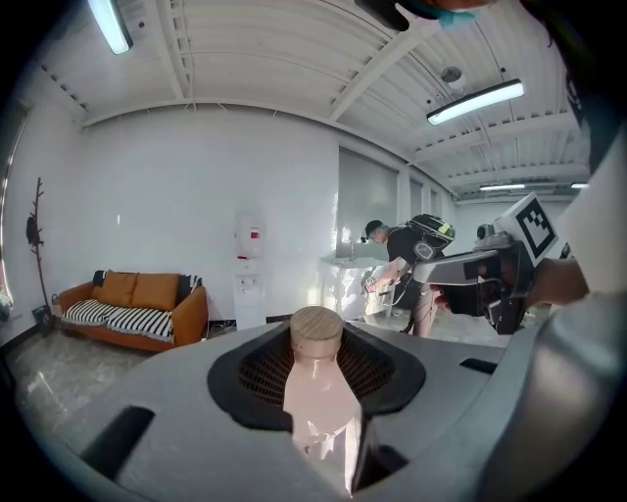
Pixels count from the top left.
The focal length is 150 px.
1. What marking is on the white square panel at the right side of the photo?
It has a black and white blocky pattern, like a fiducial marker.
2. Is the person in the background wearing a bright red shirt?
No, the person's shirt is black.
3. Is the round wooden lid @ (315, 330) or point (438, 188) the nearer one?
round wooden lid @ (315, 330)
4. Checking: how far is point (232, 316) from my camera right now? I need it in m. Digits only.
1.6
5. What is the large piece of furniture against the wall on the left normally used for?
Sitting or lounging
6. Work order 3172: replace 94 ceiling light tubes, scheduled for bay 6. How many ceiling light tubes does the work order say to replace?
94 tubes
